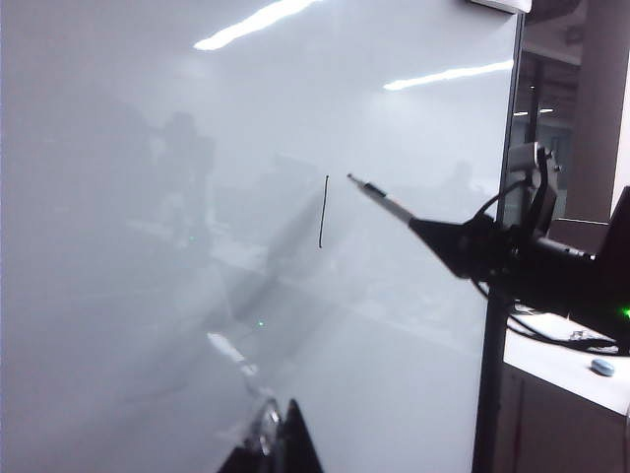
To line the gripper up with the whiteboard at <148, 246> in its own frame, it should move 15.5 centimetres left and 12.9 centimetres down.
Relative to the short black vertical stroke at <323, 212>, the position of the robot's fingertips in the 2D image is lower.
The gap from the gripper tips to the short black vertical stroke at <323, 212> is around 42.9 centimetres.
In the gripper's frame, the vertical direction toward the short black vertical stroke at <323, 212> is down.
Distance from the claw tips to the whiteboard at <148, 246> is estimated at 35.5 centimetres.
